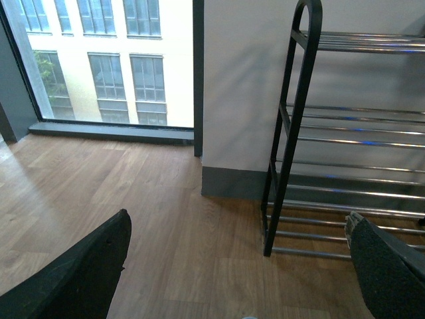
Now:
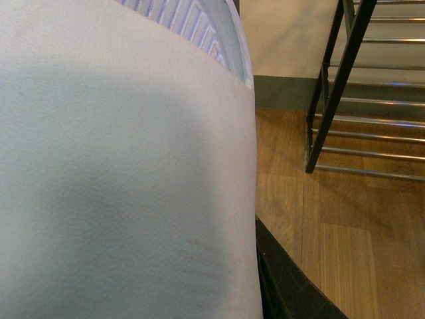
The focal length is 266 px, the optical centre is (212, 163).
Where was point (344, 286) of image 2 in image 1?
out of view
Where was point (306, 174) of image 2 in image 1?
[264, 257]
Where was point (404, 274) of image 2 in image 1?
out of view
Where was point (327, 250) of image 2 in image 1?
out of view
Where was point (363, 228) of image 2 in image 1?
[322, 310]
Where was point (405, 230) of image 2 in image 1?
[359, 310]
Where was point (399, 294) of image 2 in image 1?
out of view
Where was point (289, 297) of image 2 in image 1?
on the gripper
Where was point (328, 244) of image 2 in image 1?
out of view
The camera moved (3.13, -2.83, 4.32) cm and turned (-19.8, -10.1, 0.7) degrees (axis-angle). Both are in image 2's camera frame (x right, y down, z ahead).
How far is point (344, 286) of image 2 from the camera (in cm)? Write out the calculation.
In image 1: out of view, so can't triangulate
Depth by eye: about 55.1 cm
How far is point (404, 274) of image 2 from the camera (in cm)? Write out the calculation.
In image 1: out of view, so can't triangulate
Depth by eye: about 55.0 cm
